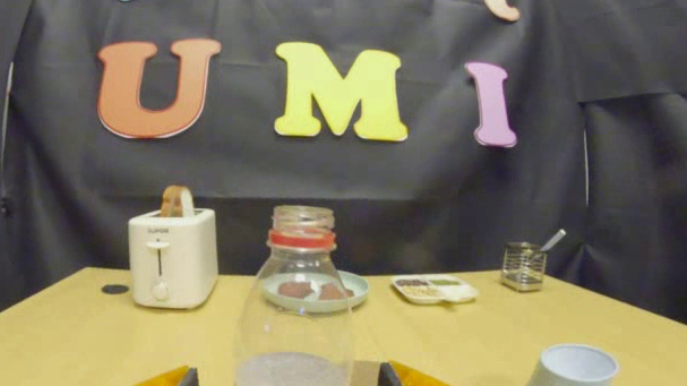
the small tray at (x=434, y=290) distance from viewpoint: 64.0 cm
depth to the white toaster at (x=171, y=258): 49.7 cm
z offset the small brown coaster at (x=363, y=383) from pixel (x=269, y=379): 19.1 cm
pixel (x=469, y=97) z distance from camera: 96.6 cm
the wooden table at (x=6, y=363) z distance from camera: 23.9 cm
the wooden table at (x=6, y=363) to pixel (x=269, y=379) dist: 37.8 cm
